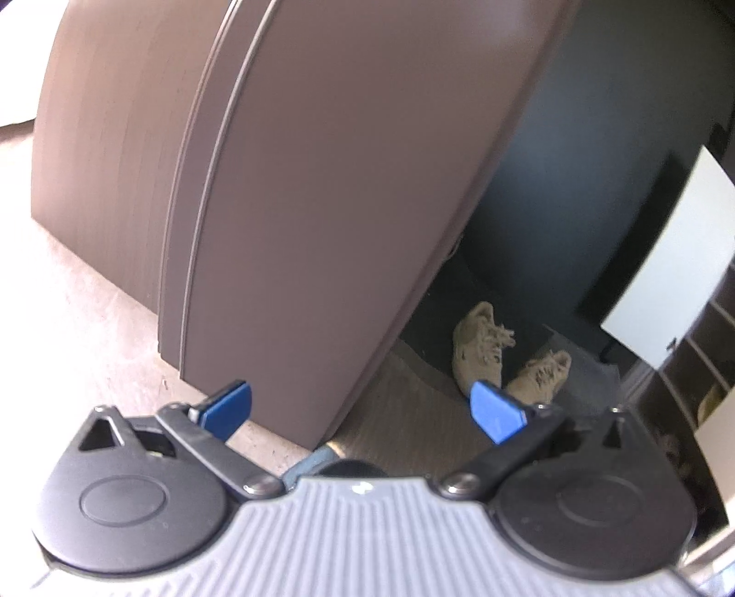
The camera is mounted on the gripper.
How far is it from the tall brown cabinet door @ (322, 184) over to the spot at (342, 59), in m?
about 0.10 m
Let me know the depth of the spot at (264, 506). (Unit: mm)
about 53 mm
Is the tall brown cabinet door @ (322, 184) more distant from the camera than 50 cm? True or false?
false
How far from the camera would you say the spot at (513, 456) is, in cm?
about 7 cm
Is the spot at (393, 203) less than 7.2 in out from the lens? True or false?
false
